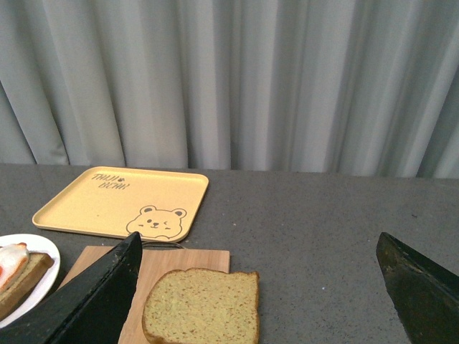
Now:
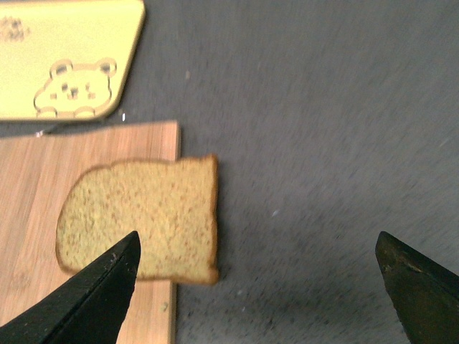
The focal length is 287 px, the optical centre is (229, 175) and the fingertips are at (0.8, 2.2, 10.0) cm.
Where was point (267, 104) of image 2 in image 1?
[289, 249]
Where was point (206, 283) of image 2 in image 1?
out of view
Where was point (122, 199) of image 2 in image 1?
[193, 292]
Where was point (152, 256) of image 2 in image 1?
[213, 333]
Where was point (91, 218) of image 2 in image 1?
[170, 302]
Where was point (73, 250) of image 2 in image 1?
[155, 323]
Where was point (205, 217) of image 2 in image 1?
[252, 311]
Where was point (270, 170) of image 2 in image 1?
[292, 291]
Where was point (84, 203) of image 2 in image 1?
[166, 292]
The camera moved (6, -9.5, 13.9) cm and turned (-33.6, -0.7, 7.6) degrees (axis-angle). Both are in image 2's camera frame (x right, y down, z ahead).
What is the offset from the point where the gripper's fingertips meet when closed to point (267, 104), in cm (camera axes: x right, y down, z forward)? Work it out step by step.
In image 1: (289, 249)
Lens distortion: small
With the camera's turn undone = (289, 249) rotated by (33.6, 0.7, -7.6) degrees = (293, 66)
Shift in y = 66 - 104 = -38 px
Pixels from centre = 66 - 175 = -109 px
Depth = (focal length * move down - pixels from centre * move ahead) / shift = (287 * (-9.5) - (-109) * 13.9) / (-38) = (-2726.5 - (-1515.1)) / (-38) = -1211.4 / (-38) = 31.9 cm
Right of the camera = (x - centre x) * depth / focal length = (267 - 229) * 31.9 / 287 = 4.2 cm
Down from the camera = (y - centre y) * depth / focal length = (104 - 175) * 31.9 / 287 = -7.9 cm
From the fingertips = (right, down, depth) - fingertips = (4.2, -7.9, 31.9) - (0.8, 2.2, 10.0) = (3.4, -10.1, 21.9) cm
Between the fingers? no
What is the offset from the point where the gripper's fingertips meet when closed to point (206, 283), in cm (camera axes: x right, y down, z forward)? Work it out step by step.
In image 1: out of view, so can't triangulate
Estimated depth ≈ 22.3 cm
Right of the camera = (x - centre x) * depth / focal length = (206 - 229) * 22.3 / 287 = -1.8 cm
Down from the camera = (y - centre y) * depth / focal length = (283 - 175) * 22.3 / 287 = 8.4 cm
From the fingertips = (right, down, depth) - fingertips = (-1.8, 8.4, 22.3) - (0.8, 2.2, 10.0) = (-2.6, 6.2, 12.3) cm
Between the fingers? no
